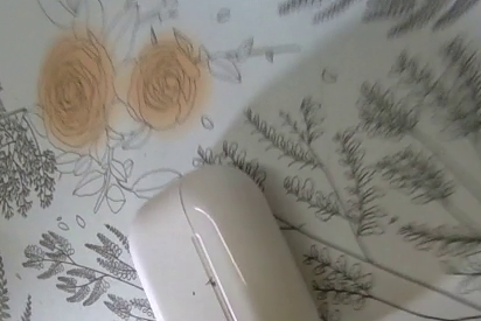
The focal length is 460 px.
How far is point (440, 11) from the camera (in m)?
0.098
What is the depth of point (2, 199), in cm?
19.6
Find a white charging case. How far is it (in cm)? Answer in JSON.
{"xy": [231, 302], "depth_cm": 11.0}
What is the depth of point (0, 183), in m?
0.195
